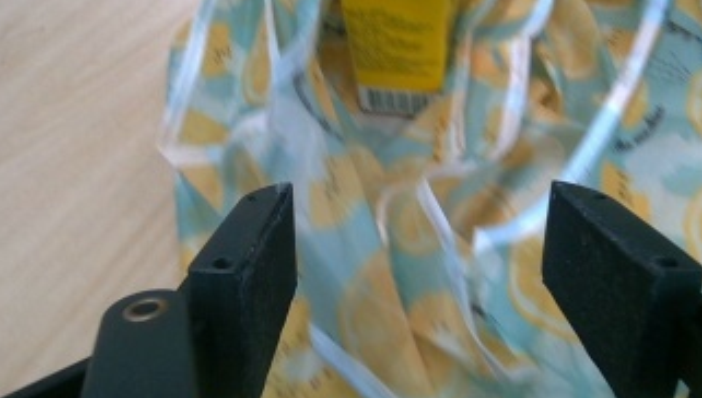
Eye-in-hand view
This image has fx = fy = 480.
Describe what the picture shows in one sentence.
Two black gripper fingers are in the foreground, with a wrinkled blue and yellow printed material with white edging and a yellow box beyond them, on a light wood-look surface.
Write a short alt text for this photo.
A robot gripper reaches over a crumpled, patterned piece of fabric or plastic with a small box on it.
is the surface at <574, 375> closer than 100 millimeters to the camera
no
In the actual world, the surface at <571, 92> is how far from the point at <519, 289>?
97 millimeters
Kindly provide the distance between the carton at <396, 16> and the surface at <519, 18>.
70 millimeters
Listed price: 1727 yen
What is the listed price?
The listed price is 1727 yen.
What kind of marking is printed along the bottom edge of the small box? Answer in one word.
Barcode
